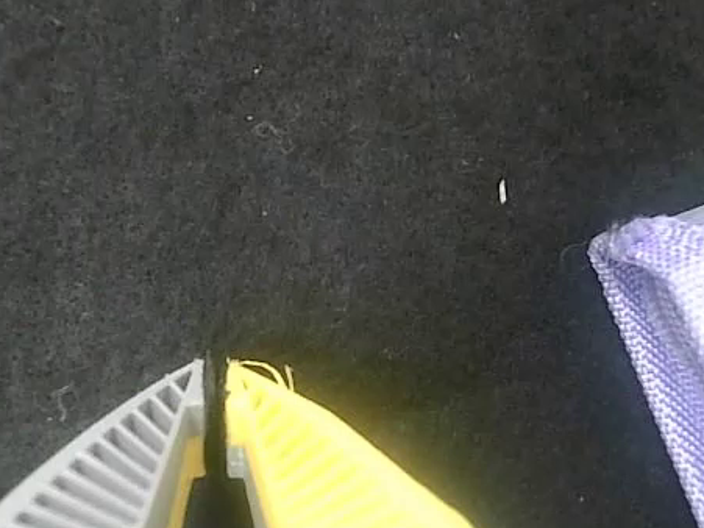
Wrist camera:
Work out whether point (x=642, y=149) or point (x=280, y=485) is the more distant one.
A) point (x=642, y=149)
B) point (x=280, y=485)
A) point (x=642, y=149)
Tell me if point (x=145, y=100) is beyond 10 inches from the camera.
A) No
B) Yes
A) No
Please give distance of point (x=587, y=41) from point (x=280, y=485).
A) 7.3 inches
B) 4.7 inches
B) 4.7 inches
What depth would a depth sensor at the camera report for point (x=587, y=41)?
A) 6.4 inches
B) 10.7 inches
A) 6.4 inches
Tell me the distance between the camera and point (x=42, y=3).
A) 8.9 inches
B) 2.7 inches
C) 4.0 inches
D) 6.0 inches
D) 6.0 inches
